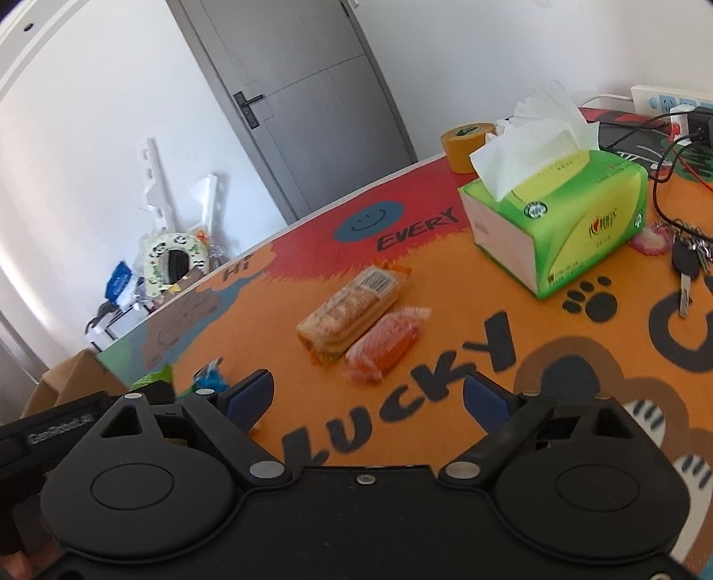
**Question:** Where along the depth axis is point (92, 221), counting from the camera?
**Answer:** approximately 60.2in

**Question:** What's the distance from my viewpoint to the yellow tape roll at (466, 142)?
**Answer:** approximately 15.3in

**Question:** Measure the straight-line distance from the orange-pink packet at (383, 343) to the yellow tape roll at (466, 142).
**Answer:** approximately 12.2in

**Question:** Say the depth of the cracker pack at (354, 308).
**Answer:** approximately 9.9in

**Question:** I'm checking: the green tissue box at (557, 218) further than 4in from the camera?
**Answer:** yep

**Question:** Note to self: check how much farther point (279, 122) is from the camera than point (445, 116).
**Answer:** approximately 14.6in

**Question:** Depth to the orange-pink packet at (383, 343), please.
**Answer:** approximately 8.6in

